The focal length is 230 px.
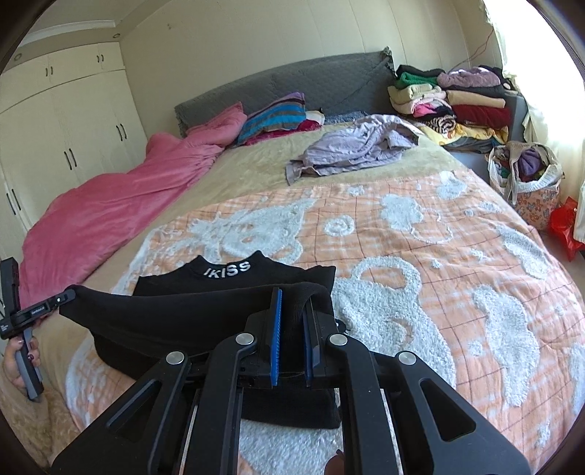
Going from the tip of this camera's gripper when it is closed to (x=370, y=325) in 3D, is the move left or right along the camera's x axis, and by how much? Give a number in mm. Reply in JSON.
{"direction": "right", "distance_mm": 97}

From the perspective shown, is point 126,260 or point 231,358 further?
point 126,260

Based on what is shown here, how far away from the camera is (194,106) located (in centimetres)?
185.1

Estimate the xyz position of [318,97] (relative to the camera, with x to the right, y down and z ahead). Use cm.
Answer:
(23.1, -120.2, 161.7)

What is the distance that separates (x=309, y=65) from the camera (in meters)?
1.531

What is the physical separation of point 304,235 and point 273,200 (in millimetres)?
206

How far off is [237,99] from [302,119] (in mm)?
776

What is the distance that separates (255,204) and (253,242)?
0.178m

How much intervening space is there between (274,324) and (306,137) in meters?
1.350

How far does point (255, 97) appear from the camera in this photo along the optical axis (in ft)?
5.656

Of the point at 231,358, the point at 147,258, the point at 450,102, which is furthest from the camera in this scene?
the point at 450,102

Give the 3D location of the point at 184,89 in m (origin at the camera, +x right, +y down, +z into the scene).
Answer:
(-1.182, -1.676, 1.876)

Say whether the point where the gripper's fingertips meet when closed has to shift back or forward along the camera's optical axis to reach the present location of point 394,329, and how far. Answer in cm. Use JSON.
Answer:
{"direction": "forward", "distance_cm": 10.4}

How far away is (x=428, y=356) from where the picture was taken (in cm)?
18.4

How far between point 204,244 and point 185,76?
2.426 meters

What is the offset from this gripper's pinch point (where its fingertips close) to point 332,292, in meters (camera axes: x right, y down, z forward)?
(0.058, 0.039, 0.179)

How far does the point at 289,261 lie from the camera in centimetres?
39.0

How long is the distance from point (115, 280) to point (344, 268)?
1.998 ft

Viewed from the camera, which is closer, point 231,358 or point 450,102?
point 231,358

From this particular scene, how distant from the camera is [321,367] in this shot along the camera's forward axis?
65 mm

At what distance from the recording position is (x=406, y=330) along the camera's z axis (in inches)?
8.85

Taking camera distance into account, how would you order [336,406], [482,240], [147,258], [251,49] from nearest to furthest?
[336,406]
[482,240]
[147,258]
[251,49]

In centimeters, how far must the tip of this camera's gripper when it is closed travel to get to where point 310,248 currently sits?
28.0

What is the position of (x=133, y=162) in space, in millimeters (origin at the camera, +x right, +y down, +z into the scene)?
(-1916, -940, 2114)

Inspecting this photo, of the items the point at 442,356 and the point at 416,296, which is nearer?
the point at 442,356

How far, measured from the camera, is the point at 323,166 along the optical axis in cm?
69.9

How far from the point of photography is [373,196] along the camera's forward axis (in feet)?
1.612
